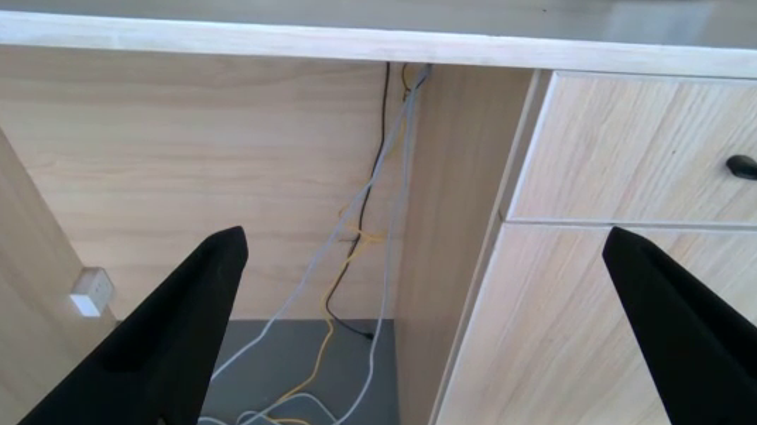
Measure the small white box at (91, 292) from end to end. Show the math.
True size ≈ 11.9 cm
Edge pixels: (80, 315), (104, 268)
Size in the image = √((104 − 80)² + (315 − 268)²) = 53 px
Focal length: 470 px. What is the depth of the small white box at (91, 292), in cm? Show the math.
Distance = focal length × true size ÷ size in the image = 470 × 11.9 ÷ 53 = 105.5 cm
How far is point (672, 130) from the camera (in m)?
0.343
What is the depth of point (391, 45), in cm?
28.0
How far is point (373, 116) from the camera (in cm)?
85.1
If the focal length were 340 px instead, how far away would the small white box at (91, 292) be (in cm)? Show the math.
Distance = focal length × true size ÷ size in the image = 340 × 11.9 ÷ 53 = 76.3 cm
